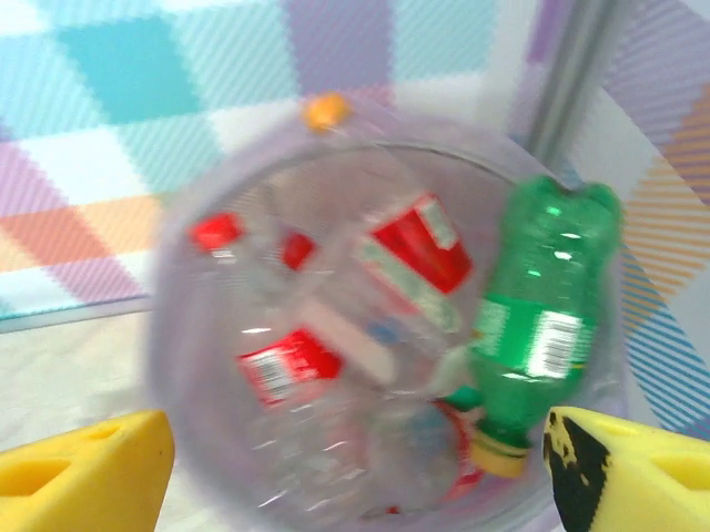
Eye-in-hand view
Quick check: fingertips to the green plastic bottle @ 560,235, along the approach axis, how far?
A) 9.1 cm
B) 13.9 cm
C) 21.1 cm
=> B)
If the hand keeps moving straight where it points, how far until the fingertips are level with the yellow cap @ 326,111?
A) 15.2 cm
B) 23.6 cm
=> B)
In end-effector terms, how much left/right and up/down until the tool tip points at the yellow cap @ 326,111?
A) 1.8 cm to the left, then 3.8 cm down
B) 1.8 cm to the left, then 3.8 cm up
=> B)
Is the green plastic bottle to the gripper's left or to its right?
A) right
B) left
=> A)
